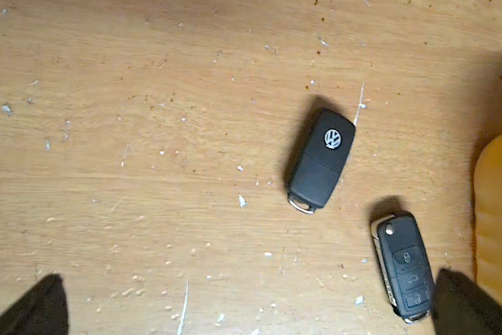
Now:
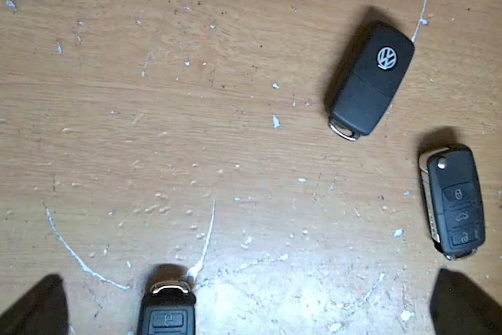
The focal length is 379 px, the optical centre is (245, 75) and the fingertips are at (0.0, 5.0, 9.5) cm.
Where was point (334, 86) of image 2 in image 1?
[291, 165]
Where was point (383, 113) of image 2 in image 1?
[335, 187]
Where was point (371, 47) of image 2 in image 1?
[318, 130]
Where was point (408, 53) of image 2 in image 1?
[350, 134]
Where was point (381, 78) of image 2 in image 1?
[329, 156]
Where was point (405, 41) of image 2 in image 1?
[347, 123]
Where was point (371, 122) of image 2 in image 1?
[324, 195]
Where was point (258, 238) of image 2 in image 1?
[229, 315]
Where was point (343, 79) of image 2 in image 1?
[297, 159]
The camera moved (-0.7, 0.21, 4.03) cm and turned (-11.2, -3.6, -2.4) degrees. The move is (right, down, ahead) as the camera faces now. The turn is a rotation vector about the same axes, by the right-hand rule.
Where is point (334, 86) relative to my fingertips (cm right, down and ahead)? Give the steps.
Match in image 1: (291, 165)
Lens distortion: small
Corrected for the turn = (291, 165) rotated by (11.2, 3.6, 2.4) degrees = (312, 92)
Parallax in x = 312 − 334 = -22 px
Pixels from centre = 312 − 245 = 67 px
Depth = (focal length × move right − pixels from centre × move ahead) ÷ parallax = (379 × (-0.7) − 67 × 4.03) ÷ (-22) = (-265.3 − 270.01) ÷ (-22) = -535.31 ÷ (-22) = 24.3 cm
Right of the camera = (x − centre x) × depth ÷ focal length = (334 − 245) × 24.3 ÷ 379 = 5.7 cm
Down from the camera = (y − centre y) × depth ÷ focal length = (86 − 75) × 24.3 ÷ 379 = 0.7 cm
From the fingertips = (right, down, depth) − fingertips = (5.7, 0.7, 24.3) − (0.0, 5.0, 9.5) = (5.7, -4.3, 14.8) cm
Between the fingers? no
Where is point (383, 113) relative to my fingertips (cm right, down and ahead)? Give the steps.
Match in image 1: (335, 187)
Lens distortion: small
Corrected for the turn = (335, 187) rotated by (11.2, 3.6, 2.4) degrees = (353, 115)
Parallax in x = 353 − 383 = -30 px
Pixels from centre = 353 − 245 = 108 px
Depth = (focal length × move right − pixels from centre × move ahead) ÷ parallax = (379 × (-0.7) − 108 × 4.03) ÷ (-30) = (-265.3 − 435.24) ÷ (-30) = -700.54 ÷ (-30) = 23.4 cm
Right of the camera = (x − centre x) × depth ÷ focal length = (383 − 245) × 23.4 ÷ 379 = 8.5 cm
Down from the camera = (y − centre y) × depth ÷ focal length = (113 − 75) × 23.4 ÷ 379 = 2.3 cm
From the fingertips = (right, down, depth) − fingertips = (8.5, 2.3, 23.4) − (0.0, 5.0, 9.5) = (8.5, -2.7, 13.9) cm
Between the fingers? no
